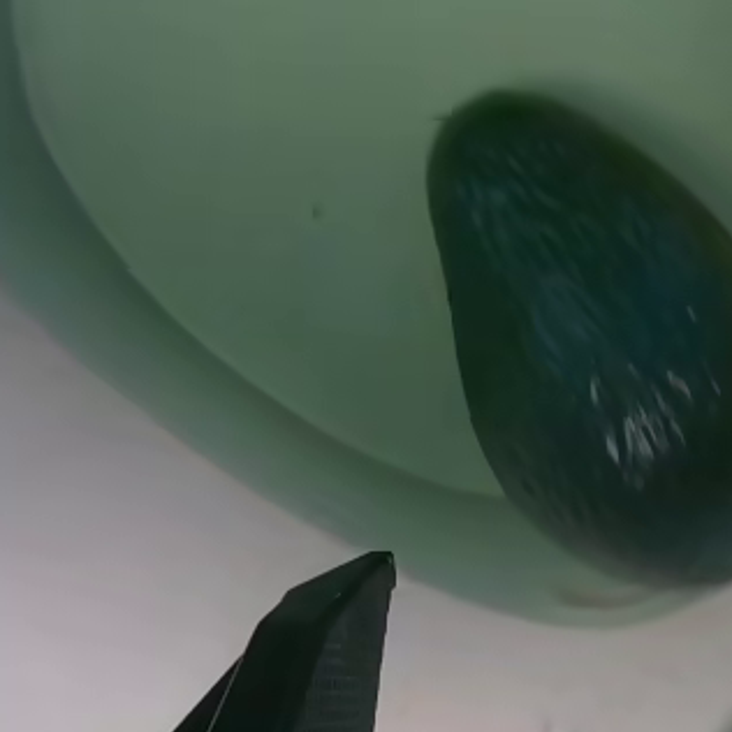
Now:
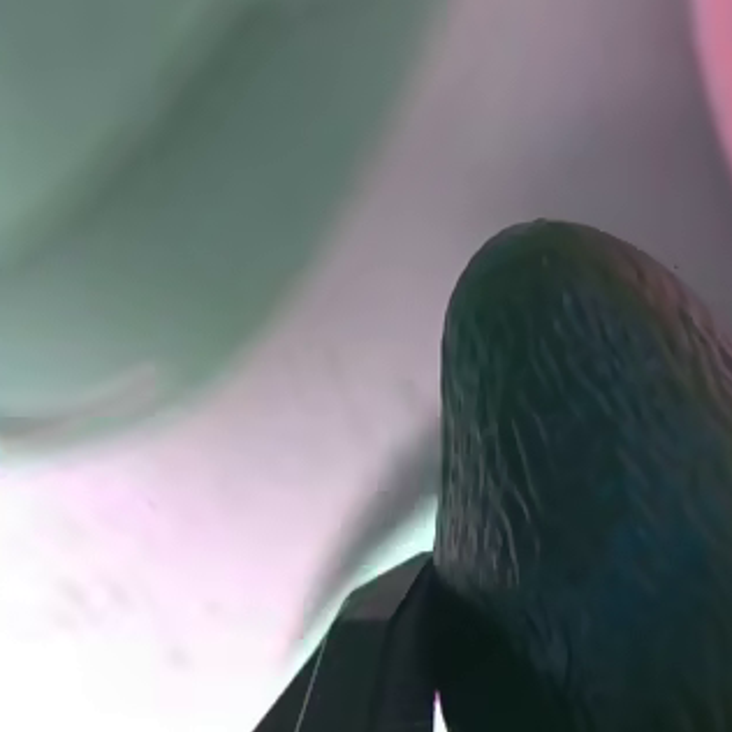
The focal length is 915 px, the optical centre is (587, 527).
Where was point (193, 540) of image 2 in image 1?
[636, 697]
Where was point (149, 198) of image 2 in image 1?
hidden
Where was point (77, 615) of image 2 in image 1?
out of view
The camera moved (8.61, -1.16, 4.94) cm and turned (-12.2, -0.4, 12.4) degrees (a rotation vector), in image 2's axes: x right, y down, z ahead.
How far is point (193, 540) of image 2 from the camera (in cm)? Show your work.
Same point in image 1: (636, 697)
Lens distortion: small
Without the rotation = (636, 697) rotated by (12.2, 0.4, -12.4) degrees = (656, 487)
Disparity in x = 656 - 193 = 463 px
Pixels from centre = 656 - 587 = 69 px
Depth = (focal length × move right - pixels from centre × move ahead) / disparity = (915 × 8.61 - 69 × 4.94) / 463 = (7878.15 - 340.86) / 463 = 7537.29 / 463 = 16.3 cm
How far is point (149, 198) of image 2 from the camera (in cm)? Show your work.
Same point in image 1: hidden, so can't triangulate
Depth by eye ≈ 13.7 cm
